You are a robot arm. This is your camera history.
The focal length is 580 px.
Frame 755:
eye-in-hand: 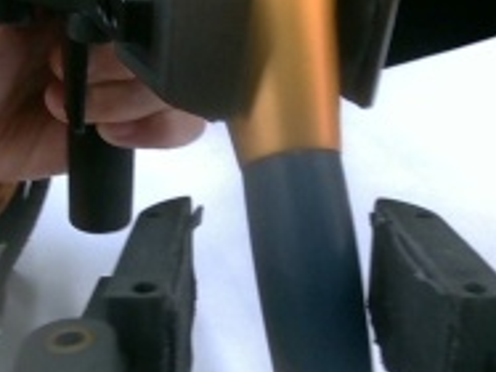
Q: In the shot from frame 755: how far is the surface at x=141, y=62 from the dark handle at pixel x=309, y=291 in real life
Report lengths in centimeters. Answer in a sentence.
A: The distance is about 4.9 cm.
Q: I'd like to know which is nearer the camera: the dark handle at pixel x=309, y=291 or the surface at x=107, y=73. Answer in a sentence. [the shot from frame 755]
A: That's the dark handle at pixel x=309, y=291.
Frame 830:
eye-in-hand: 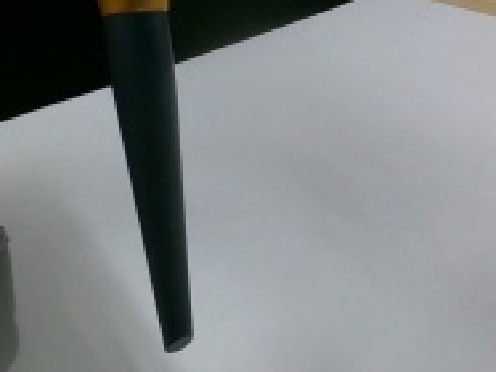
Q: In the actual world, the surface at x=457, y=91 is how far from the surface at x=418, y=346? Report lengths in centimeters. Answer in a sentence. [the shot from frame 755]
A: My estimate is 45.0 cm.
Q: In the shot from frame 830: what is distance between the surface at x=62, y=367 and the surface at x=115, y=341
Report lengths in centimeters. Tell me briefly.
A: 2.6 cm
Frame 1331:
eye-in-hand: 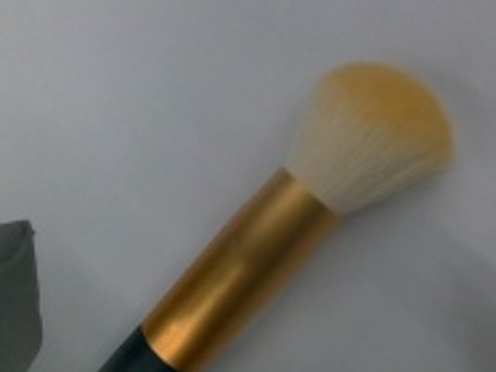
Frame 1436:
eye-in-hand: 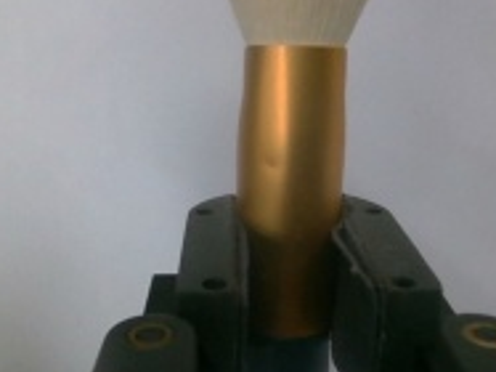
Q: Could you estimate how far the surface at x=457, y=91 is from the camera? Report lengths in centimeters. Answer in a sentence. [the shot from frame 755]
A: The camera is 49.1 cm from the surface at x=457, y=91.
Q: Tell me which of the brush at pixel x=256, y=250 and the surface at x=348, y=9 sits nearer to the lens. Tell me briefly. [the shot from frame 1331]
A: The brush at pixel x=256, y=250, I think.
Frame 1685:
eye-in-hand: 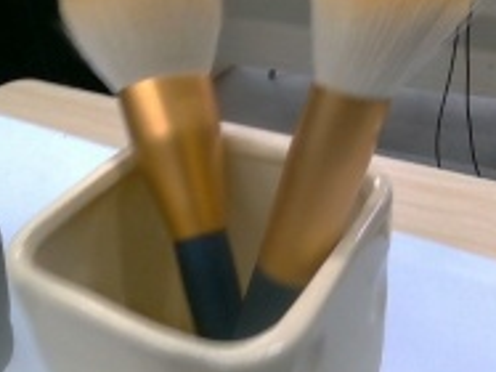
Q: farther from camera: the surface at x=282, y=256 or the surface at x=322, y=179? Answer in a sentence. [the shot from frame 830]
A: It would be the surface at x=322, y=179.
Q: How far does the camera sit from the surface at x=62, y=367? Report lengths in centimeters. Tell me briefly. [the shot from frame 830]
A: 25.3 cm or so.
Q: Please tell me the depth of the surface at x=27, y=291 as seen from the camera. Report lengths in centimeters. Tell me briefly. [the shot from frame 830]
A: 30.3 cm, roughly.
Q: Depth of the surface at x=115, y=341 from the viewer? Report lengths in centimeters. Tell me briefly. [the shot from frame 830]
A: Approximately 26.2 cm.
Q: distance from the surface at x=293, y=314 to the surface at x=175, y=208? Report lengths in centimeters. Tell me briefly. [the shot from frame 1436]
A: Somewhere around 10.7 cm.
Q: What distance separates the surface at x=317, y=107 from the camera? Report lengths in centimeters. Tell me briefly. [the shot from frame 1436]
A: 7.4 cm from the camera.
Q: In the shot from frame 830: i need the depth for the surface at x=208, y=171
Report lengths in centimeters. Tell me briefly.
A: Maybe 37.6 cm.
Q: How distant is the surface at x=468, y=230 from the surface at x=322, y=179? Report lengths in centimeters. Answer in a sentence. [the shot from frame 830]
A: The distance is about 9.1 cm.
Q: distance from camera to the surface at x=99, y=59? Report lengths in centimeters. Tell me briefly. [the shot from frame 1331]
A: 14.7 cm from the camera.
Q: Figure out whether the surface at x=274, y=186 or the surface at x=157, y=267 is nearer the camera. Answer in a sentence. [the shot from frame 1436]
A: The surface at x=274, y=186 is in front.
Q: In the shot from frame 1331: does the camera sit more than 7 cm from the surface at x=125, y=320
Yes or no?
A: Yes
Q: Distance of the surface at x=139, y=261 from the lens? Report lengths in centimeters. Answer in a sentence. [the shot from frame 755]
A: The camera is 8.4 cm from the surface at x=139, y=261.
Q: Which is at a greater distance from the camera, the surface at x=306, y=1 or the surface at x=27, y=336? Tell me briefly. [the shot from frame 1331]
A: The surface at x=306, y=1.
